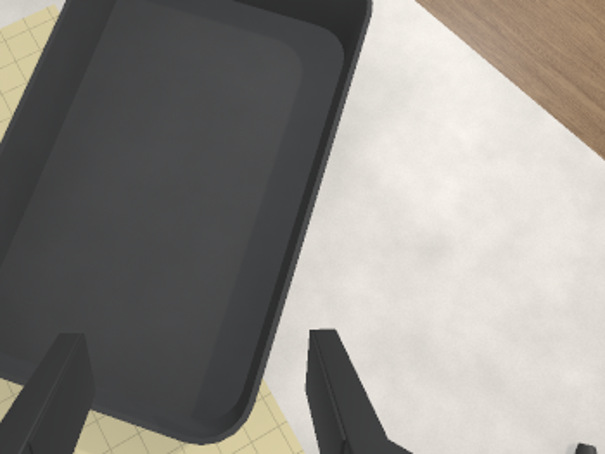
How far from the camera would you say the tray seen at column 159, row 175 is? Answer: 22.3 centimeters
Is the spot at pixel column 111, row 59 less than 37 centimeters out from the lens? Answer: yes
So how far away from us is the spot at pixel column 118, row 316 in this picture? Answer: 19.9 centimeters
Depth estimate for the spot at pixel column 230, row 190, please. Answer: 22.8 centimeters
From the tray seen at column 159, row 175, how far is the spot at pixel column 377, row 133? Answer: 12.4 centimeters
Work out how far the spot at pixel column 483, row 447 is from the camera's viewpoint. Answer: 22.6 centimeters
